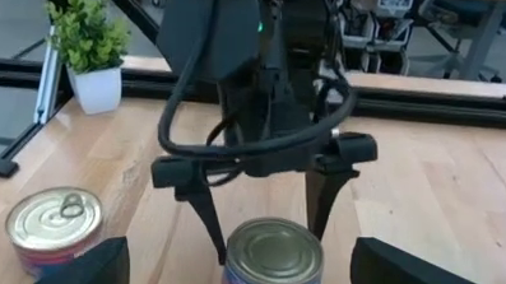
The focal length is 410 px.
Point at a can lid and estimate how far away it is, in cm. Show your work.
Pixel: (274, 248)
Edges: (228, 252), (321, 252)
Size in pixels = 321 − 228 = 93 px
Actual size ≈ 7.4 cm
Depth = focal length × actual size / size in pixels = 410 × 7.4 / 93 = 32.6 cm
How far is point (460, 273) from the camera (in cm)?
37.1
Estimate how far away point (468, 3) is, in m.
2.24
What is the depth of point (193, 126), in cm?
58.9
